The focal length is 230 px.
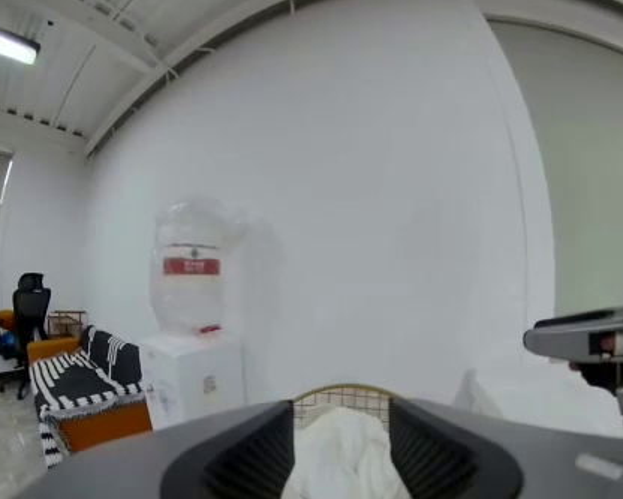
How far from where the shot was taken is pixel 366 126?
29.80 inches

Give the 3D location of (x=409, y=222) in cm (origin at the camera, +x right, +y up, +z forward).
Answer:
(28.7, 8.6, 63.4)

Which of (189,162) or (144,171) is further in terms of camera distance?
(144,171)

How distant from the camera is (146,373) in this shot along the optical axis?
64.9cm

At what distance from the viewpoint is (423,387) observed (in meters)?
0.519

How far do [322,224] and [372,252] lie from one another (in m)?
0.194

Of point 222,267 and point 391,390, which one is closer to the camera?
point 391,390

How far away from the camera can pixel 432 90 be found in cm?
67.8

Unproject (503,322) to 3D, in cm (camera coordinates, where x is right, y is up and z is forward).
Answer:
(52.5, -18.3, 46.3)

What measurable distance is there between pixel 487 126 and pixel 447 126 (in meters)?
0.135

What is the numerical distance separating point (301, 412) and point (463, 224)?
0.693m

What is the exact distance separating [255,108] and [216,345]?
1051mm

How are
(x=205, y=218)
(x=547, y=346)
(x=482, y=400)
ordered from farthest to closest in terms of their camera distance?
1. (x=205, y=218)
2. (x=482, y=400)
3. (x=547, y=346)

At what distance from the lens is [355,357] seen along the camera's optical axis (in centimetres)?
62.4

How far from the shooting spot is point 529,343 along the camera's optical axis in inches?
5.60

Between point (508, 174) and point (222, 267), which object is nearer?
point (508, 174)

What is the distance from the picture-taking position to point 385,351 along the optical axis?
590mm

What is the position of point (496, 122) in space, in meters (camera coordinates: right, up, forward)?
(0.579, 0.448, 0.566)

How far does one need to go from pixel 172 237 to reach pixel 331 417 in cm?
71.9

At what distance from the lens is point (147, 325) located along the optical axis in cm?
115.7

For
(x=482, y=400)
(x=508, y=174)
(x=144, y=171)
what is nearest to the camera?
(x=482, y=400)

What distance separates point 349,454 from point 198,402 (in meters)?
0.545

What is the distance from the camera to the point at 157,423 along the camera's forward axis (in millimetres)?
601
